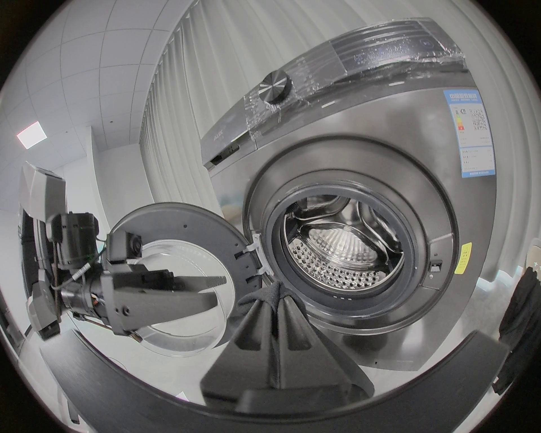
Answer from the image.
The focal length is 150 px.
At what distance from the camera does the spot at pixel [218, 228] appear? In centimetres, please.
32.9 cm.
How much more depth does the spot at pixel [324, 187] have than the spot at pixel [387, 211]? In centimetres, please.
4.7 cm more distance.
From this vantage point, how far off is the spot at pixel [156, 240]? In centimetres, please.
Looks like 27.7 cm.
